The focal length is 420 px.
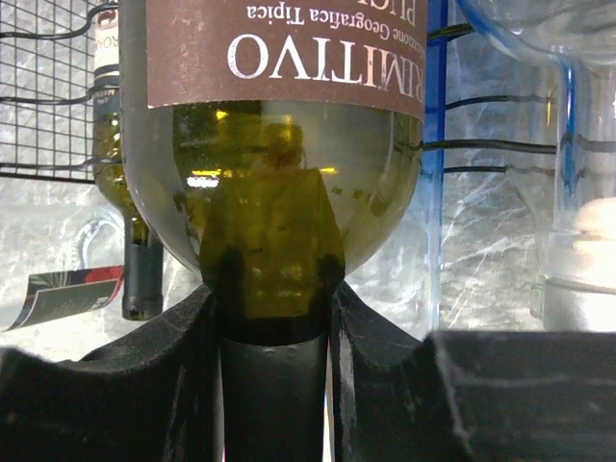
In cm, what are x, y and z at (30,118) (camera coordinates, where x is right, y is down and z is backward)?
(-18.7, -7.6, -27.4)

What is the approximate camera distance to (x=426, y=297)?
0.27m

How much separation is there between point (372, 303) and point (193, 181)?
9.00 inches

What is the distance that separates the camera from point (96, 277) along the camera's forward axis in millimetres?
319

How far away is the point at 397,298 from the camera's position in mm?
281

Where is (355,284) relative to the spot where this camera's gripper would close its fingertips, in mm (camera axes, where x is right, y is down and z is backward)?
(42, 19, -143)

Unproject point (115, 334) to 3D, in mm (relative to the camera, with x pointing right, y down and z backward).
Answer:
(-185, 100, -396)

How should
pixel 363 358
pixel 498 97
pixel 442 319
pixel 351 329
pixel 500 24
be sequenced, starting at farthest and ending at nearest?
pixel 442 319 → pixel 498 97 → pixel 500 24 → pixel 351 329 → pixel 363 358

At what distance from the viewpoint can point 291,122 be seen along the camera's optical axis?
7.3 centimetres

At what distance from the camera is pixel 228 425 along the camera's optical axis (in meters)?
0.11

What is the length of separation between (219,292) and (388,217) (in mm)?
42

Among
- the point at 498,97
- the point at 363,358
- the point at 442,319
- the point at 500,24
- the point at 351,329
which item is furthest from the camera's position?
the point at 442,319

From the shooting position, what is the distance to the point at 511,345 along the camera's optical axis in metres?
0.03

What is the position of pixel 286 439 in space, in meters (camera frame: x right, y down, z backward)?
(-0.005, 0.051, -0.102)

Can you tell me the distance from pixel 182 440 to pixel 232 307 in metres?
0.03

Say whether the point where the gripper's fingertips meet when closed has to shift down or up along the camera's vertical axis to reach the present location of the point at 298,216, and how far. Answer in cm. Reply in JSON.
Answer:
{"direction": "up", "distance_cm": 2.1}

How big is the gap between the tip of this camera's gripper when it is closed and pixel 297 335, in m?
0.05

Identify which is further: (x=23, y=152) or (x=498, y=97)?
(x=23, y=152)

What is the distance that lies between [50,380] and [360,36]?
0.227 ft

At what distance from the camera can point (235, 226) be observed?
3.12 inches

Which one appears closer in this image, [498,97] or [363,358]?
[363,358]

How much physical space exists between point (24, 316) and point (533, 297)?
0.33 m

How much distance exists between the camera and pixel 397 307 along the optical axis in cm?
28.1

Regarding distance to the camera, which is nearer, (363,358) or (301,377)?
(363,358)

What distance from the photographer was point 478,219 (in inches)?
10.19

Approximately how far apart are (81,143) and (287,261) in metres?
0.29

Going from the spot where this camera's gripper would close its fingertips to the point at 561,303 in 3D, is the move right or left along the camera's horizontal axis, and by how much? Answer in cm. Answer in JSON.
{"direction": "right", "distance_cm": 7.0}
